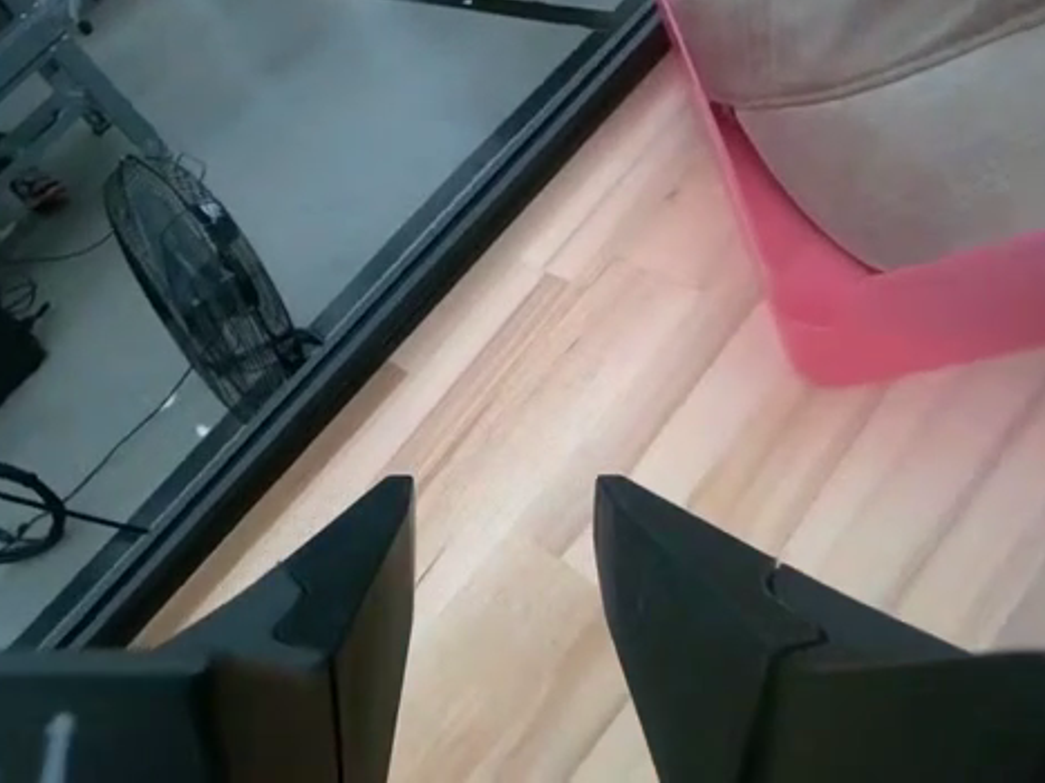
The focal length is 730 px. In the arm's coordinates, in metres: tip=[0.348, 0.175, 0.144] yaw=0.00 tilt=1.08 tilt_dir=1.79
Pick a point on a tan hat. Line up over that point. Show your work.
Tan hat: pixel (940, 97)
Where the gripper would land: (664, 747)
Gap right in the picture ~ 0.138 m
Gap up in the picture ~ 0.182 m
Picture right, in the arm's axes = (cos(yaw), sin(yaw)) = (cos(0.00), sin(0.00)) = (1.000, 0.000)
Picture up, in the arm's axes = (-sin(yaw), cos(yaw)) = (0.000, 1.000)
Move = gap right * picture right + gap up * picture up = 0.138 * (1.000, 0.000) + 0.182 * (0.000, 1.000) = (0.138, 0.182) m
New position = tip + move = (0.348, 0.175) + (0.138, 0.182) = (0.486, 0.357) m
Length of the move = sqrt(0.138**2 + 0.182**2) = 0.228 m
Lined up before moving (within 0.02 m)? 0.228 >= 0.02, so no
